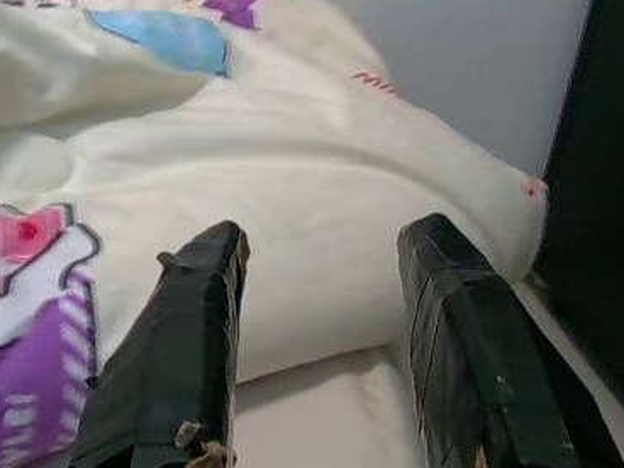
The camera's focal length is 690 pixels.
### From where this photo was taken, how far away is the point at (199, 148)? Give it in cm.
It's 34.4 centimetres away.

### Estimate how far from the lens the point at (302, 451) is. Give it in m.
0.298 metres, roughly.

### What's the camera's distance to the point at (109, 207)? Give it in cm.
Around 27.6 centimetres.

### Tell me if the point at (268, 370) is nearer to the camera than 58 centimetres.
yes

